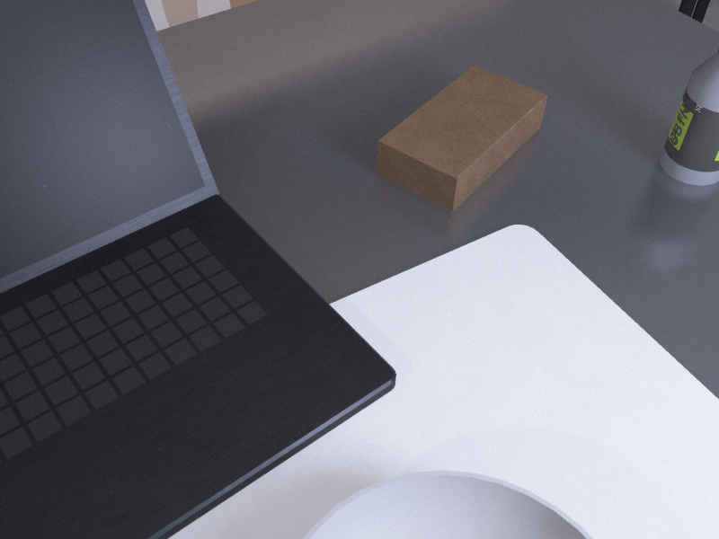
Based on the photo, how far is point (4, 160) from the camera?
552mm

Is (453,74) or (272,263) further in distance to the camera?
(453,74)

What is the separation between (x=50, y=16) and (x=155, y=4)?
0.936ft

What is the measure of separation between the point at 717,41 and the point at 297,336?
60.4 centimetres

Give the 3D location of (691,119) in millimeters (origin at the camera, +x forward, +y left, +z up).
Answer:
(652, -274, 124)

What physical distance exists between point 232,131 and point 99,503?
1.233 ft

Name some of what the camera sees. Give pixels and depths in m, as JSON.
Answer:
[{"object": "box", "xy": [460, 136], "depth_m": 0.666}]

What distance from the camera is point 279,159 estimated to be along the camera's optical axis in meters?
0.698

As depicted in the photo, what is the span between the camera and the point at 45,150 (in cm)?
56.6

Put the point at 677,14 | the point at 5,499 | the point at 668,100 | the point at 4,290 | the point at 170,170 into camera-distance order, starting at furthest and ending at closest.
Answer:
the point at 677,14 > the point at 668,100 > the point at 170,170 > the point at 4,290 > the point at 5,499

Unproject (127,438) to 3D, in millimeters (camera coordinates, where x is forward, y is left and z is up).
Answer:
(486, 143, -104)

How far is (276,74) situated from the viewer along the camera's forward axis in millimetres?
791

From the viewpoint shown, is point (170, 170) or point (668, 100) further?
point (668, 100)

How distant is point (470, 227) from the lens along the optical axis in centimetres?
64.3

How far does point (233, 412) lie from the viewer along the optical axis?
501 mm

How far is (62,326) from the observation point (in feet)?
1.785

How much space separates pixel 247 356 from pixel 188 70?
37.8cm

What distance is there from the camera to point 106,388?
0.510m
